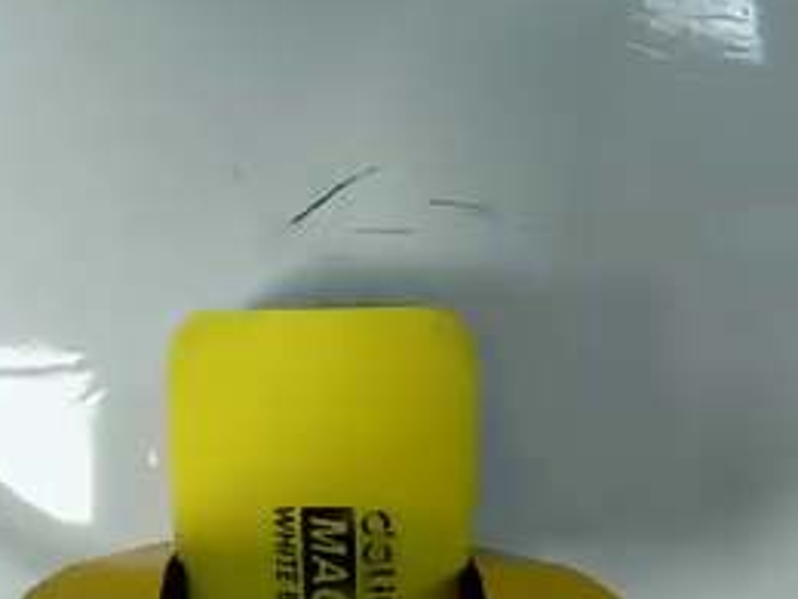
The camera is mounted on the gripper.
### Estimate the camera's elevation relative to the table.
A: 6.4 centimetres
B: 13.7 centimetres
B

